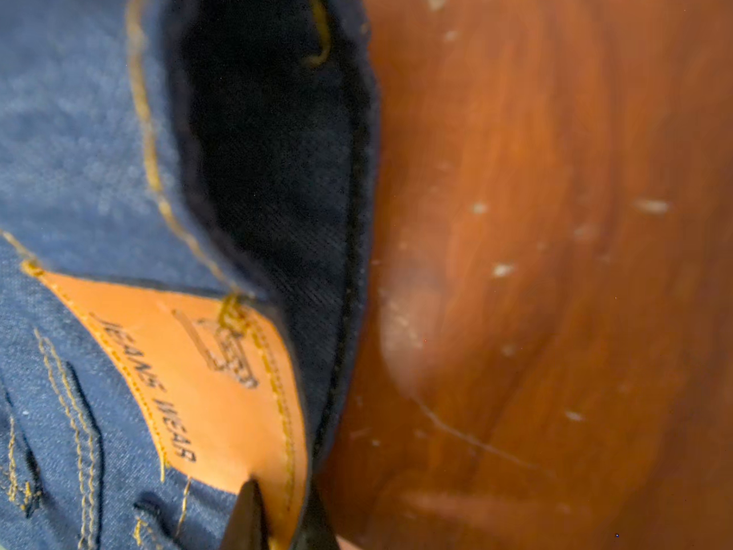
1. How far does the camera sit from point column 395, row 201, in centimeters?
6.3 cm
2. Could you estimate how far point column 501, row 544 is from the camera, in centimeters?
7.6 cm
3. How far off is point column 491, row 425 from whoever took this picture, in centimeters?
7.0 cm
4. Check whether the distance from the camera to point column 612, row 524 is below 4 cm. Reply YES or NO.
NO
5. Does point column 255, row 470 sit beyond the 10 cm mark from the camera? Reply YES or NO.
NO
